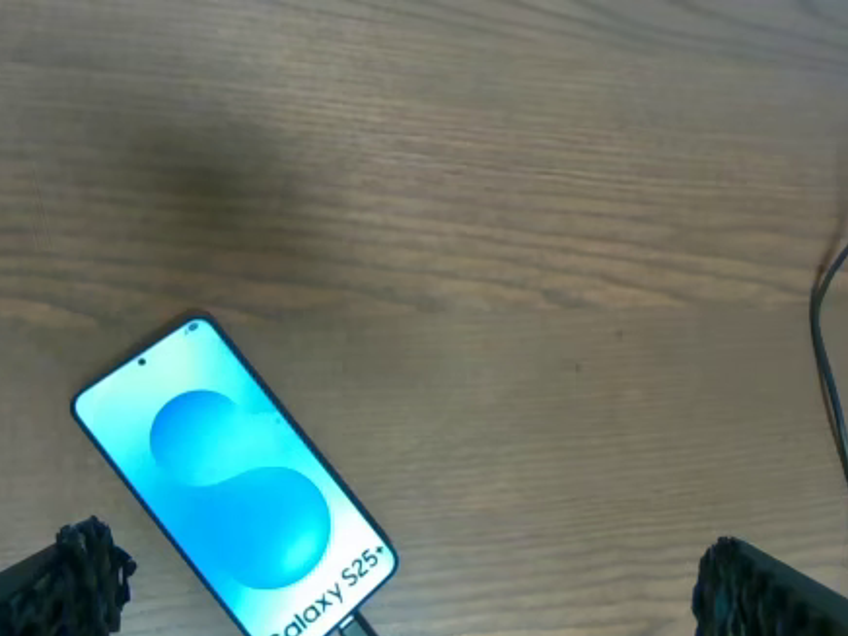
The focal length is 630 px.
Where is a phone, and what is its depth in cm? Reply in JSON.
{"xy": [269, 526], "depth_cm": 29.0}
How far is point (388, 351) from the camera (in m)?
0.338
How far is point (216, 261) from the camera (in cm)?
32.4
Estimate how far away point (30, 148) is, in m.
0.311
